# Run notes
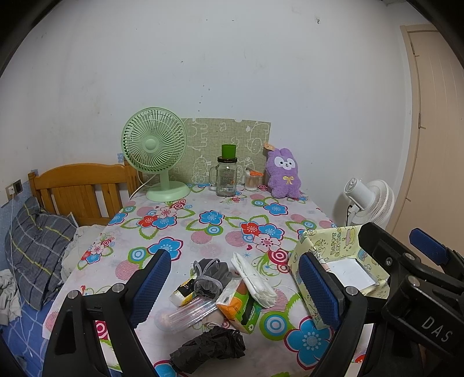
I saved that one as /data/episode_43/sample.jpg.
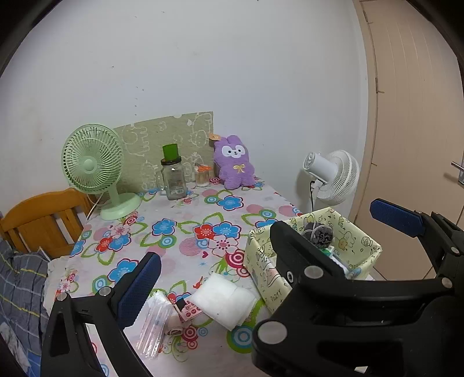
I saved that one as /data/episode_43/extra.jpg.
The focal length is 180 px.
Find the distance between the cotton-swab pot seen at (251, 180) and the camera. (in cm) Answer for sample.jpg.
It's about 72.3 cm away.
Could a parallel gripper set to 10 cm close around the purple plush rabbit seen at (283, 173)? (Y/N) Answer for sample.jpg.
N
